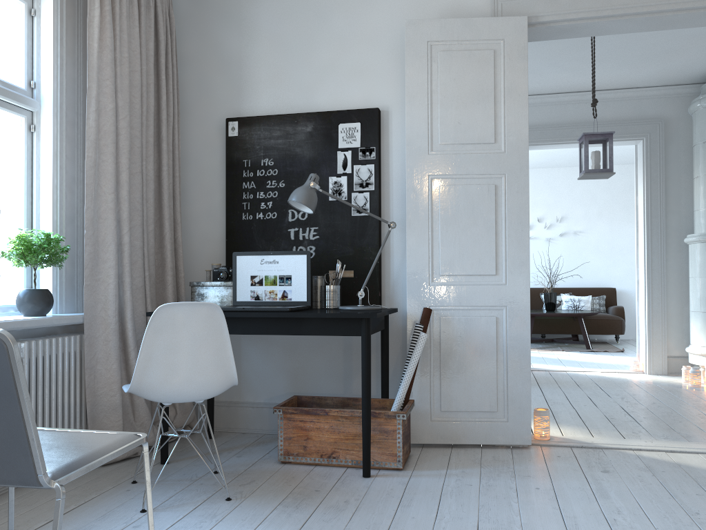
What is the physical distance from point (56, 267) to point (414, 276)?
1.84 meters

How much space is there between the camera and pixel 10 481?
138 centimetres

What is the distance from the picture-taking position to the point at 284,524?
2.27 m

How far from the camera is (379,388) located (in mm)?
3552

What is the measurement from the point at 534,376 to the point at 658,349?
1.26 metres

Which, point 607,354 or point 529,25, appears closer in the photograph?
point 529,25

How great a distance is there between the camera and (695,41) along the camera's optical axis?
4.86 metres

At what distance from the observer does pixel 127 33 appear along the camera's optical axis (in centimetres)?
320

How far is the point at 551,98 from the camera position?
6.19 m

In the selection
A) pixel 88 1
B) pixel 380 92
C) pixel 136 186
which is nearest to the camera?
pixel 88 1

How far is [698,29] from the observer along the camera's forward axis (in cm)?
463

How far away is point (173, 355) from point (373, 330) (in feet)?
3.20

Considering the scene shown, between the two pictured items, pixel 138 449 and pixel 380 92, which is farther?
pixel 380 92

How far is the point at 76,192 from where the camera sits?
3.15 meters

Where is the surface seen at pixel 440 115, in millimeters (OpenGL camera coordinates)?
(482, 879, -3349)

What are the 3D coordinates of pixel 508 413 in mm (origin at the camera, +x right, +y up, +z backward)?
(840, -742, -3303)

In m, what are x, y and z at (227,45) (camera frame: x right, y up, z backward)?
(-0.78, 1.43, -3.79)

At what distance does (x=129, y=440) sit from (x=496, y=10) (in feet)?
9.64

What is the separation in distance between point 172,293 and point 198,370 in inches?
44.9

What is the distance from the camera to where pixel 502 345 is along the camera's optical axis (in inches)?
131

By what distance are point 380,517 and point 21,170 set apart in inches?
91.9

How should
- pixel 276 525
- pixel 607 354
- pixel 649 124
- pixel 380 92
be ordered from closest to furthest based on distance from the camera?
pixel 276 525
pixel 380 92
pixel 649 124
pixel 607 354

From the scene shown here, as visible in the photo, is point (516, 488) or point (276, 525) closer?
point (276, 525)
